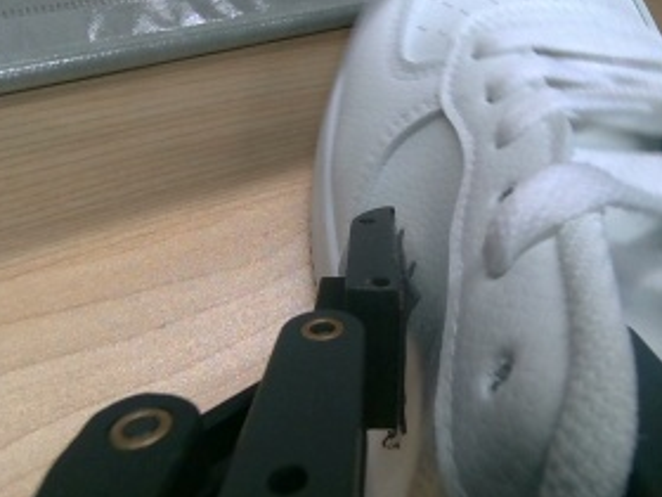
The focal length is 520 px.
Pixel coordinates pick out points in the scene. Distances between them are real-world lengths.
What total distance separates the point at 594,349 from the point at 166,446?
5.2cm

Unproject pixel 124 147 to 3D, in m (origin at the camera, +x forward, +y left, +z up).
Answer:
(0.172, 0.064, 0.032)

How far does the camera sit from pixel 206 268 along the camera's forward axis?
158 mm

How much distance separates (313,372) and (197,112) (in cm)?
13.4

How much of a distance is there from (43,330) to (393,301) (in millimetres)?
108

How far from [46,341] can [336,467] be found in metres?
0.119

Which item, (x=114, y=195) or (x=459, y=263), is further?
(x=114, y=195)

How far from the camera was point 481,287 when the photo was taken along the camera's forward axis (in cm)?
7.6

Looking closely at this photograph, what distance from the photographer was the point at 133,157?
0.170 m

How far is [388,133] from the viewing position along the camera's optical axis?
0.385ft

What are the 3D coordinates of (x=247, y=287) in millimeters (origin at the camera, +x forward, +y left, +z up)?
(157, 24, -12)

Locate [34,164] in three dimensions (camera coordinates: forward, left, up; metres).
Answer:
(0.166, 0.088, 0.025)

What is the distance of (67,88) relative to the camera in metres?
0.178

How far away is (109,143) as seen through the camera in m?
0.172

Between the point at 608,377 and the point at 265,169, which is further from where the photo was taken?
the point at 265,169

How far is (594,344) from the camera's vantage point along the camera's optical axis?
0.196 ft

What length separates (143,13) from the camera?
0.624 feet

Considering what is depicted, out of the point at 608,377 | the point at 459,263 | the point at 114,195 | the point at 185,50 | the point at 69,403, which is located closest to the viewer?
the point at 608,377

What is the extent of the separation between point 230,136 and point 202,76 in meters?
0.026

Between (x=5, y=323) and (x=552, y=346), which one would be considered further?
(x=5, y=323)

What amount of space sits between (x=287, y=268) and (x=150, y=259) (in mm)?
39

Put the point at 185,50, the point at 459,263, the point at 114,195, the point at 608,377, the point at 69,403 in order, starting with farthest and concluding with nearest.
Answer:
the point at 185,50 → the point at 114,195 → the point at 69,403 → the point at 459,263 → the point at 608,377

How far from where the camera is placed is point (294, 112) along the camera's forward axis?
0.604 ft
